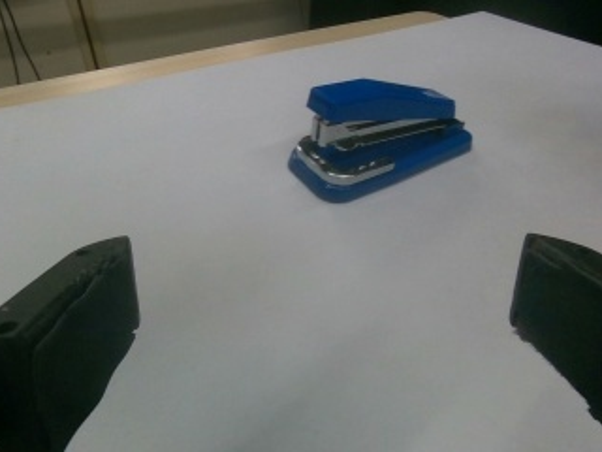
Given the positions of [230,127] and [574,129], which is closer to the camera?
[230,127]

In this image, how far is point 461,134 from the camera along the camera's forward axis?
301mm

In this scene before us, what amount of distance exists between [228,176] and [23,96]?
0.258m

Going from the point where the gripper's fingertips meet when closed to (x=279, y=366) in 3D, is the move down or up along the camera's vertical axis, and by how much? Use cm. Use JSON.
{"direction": "down", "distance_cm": 5.1}

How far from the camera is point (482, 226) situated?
243mm

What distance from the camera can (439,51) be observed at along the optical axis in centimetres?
45.5

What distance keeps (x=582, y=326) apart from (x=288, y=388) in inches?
4.47

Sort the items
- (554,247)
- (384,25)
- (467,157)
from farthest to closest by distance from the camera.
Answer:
(384,25) → (467,157) → (554,247)

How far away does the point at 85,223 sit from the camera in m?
0.224

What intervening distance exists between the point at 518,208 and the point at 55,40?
1.415 meters

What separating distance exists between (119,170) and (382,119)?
0.564 ft

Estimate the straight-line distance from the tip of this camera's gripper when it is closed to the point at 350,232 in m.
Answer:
0.120

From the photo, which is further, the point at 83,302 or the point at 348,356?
the point at 348,356

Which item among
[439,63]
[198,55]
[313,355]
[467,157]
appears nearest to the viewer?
[313,355]

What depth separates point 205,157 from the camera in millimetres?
279

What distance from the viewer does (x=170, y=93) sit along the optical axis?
0.347 meters

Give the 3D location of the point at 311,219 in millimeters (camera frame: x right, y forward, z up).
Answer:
(6, 238, 4)

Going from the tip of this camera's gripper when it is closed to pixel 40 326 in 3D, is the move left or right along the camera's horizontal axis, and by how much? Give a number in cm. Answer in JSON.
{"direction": "left", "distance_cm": 4.3}

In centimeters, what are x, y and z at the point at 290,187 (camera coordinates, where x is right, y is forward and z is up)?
(-0.7, 26.0, 2.4)

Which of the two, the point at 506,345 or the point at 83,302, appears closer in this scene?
the point at 83,302

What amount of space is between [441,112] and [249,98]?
15.8 cm

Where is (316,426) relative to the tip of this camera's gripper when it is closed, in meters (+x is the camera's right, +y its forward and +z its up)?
(0.001, 0.039, -0.068)

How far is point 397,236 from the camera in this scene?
0.764ft

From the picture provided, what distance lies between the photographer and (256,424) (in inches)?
5.97

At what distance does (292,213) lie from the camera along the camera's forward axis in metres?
0.240

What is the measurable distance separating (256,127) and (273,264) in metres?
0.142

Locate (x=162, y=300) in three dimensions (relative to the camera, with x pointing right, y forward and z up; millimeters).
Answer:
(-65, 189, -35)
